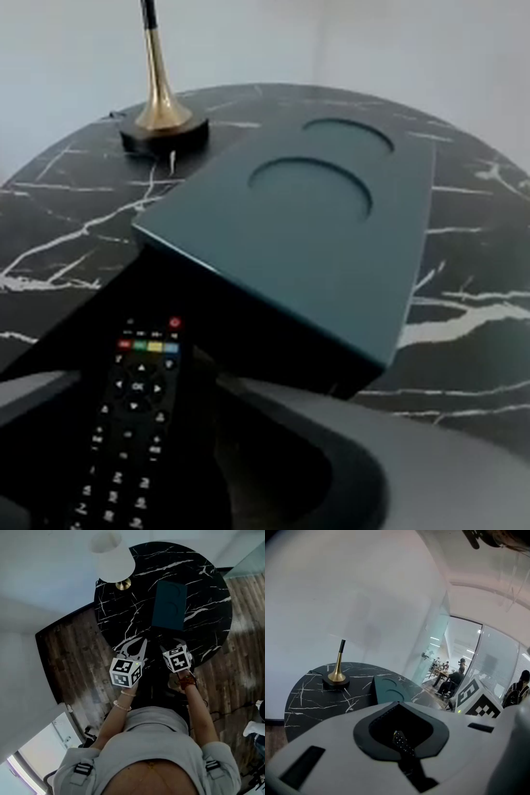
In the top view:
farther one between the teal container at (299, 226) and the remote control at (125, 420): The teal container
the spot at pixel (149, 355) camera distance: 15.2 centimetres
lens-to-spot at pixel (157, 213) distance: 16.2 centimetres
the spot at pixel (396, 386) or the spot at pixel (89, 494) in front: The spot at pixel (89, 494)
